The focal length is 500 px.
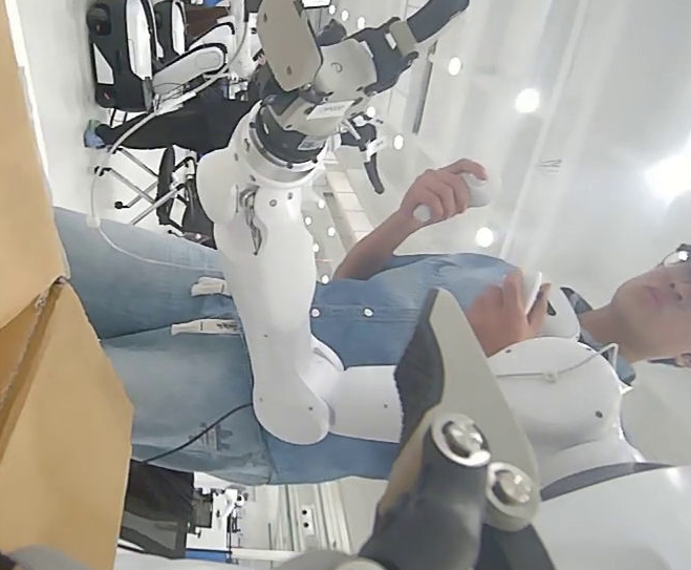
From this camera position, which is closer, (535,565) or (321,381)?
(535,565)

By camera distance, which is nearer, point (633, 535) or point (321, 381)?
point (633, 535)

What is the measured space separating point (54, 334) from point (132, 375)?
566 mm

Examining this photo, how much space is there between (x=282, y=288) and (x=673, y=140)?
6788 millimetres

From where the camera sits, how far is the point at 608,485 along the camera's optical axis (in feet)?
1.503

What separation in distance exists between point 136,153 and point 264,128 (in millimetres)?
3369

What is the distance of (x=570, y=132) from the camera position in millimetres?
7047

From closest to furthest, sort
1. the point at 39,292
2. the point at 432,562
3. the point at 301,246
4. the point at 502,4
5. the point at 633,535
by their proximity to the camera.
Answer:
1. the point at 432,562
2. the point at 39,292
3. the point at 633,535
4. the point at 301,246
5. the point at 502,4

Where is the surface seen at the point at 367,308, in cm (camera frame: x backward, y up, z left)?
(-84.1, -3.6, -3.2)

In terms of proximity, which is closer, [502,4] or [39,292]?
[39,292]

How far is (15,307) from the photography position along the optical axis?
215mm

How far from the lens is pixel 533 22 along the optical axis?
22.127ft

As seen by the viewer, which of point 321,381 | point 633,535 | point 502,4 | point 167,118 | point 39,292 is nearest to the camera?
point 39,292

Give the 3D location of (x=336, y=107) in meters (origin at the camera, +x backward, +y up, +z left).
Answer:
(-0.381, 0.131, 0.006)

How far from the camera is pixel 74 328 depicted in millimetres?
250

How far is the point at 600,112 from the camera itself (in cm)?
684.1

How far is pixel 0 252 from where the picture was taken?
19.9cm

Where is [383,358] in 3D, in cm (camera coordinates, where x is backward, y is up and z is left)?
(-80.8, -11.0, -5.4)

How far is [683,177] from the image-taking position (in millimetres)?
6134

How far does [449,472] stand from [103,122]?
3511 mm

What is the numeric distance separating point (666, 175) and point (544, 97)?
1645 mm

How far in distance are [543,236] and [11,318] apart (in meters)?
7.819

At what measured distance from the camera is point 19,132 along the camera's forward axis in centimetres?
19.7
